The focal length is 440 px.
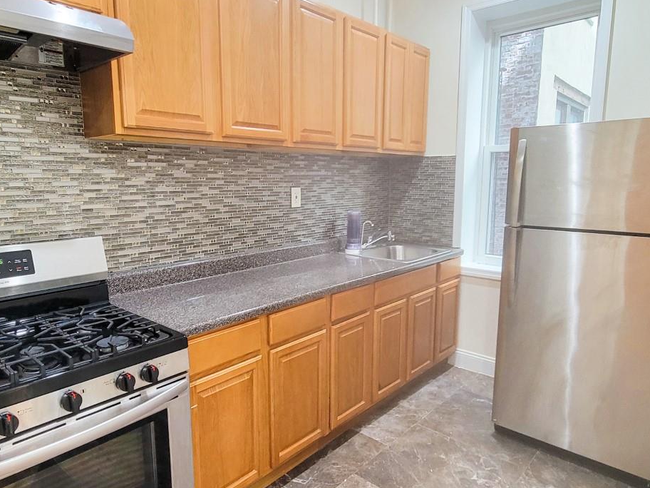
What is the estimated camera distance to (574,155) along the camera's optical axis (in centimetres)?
206

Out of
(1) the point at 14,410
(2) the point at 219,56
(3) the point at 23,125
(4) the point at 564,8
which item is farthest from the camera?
(4) the point at 564,8

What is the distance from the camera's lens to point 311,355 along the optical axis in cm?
200

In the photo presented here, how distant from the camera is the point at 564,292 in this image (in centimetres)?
215

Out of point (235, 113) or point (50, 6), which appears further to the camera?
point (235, 113)

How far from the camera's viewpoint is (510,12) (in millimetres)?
3005

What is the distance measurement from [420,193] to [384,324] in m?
1.26

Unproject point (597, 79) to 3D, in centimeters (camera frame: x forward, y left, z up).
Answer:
(258, -154, 93)

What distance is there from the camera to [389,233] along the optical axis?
3.26m

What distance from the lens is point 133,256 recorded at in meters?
1.89

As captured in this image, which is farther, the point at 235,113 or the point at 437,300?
the point at 437,300

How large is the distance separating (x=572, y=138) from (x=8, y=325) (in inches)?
94.3

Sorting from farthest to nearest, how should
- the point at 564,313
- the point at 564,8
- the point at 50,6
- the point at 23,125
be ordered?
the point at 564,8, the point at 564,313, the point at 23,125, the point at 50,6

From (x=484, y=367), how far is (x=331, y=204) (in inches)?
62.1

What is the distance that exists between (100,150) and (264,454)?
1.42 m

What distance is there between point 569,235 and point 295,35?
161cm

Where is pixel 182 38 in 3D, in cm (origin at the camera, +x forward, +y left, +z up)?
(167, 55, 80)

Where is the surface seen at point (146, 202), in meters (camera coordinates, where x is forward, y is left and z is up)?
(1.92, 0.80, 0.18)

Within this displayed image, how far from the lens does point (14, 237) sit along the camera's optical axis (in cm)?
154

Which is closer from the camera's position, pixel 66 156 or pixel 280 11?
pixel 66 156

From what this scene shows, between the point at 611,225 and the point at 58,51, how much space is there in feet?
7.59

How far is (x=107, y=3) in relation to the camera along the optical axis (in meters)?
1.45

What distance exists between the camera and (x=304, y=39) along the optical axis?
2.20 metres
